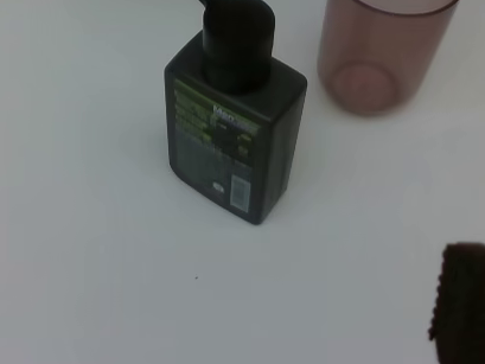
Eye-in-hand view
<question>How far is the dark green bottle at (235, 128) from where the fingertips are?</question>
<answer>Around 21.2 cm.</answer>
